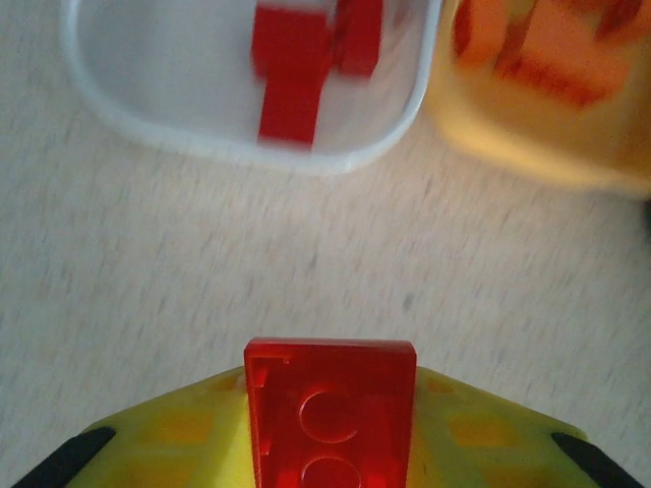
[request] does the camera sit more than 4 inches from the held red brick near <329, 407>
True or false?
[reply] False
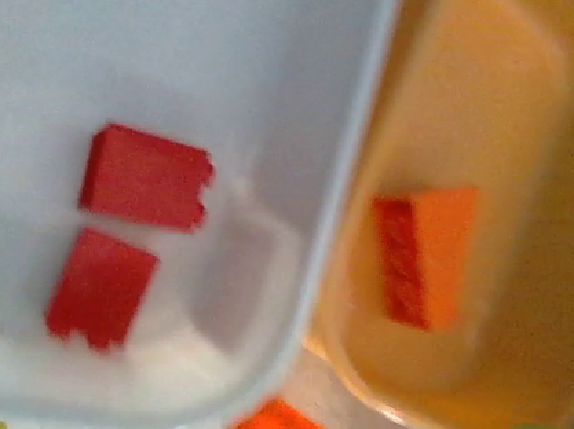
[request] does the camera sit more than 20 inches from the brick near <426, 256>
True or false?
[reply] False
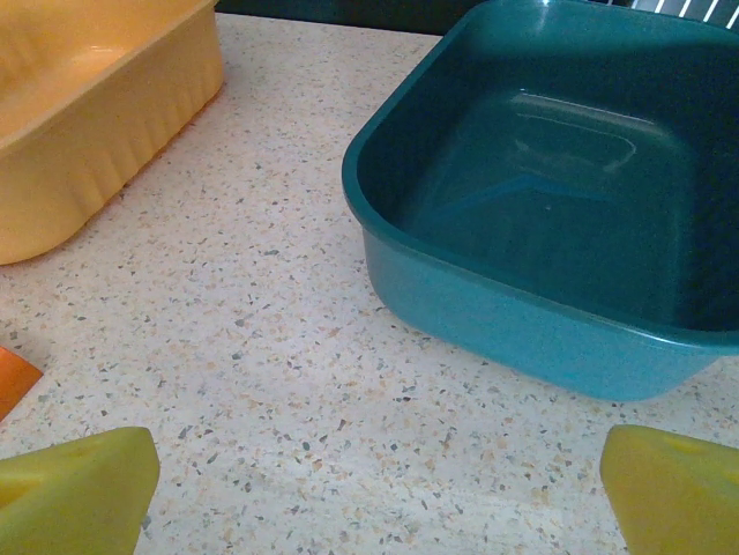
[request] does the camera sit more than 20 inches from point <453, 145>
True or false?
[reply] False
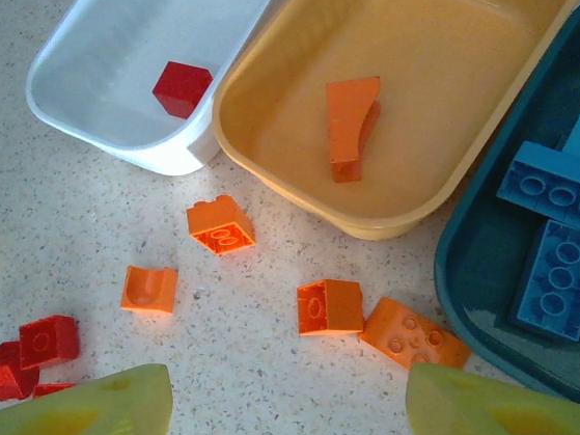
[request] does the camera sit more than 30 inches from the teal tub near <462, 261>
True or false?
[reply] False
